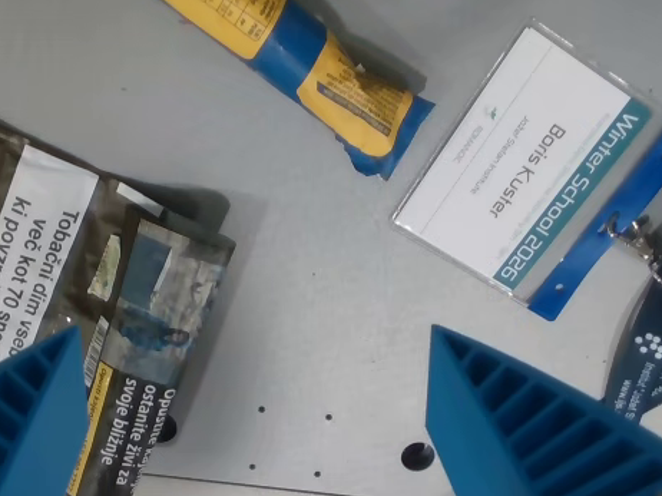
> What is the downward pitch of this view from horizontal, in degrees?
Around 70°
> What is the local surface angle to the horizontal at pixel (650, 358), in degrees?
Around 33°
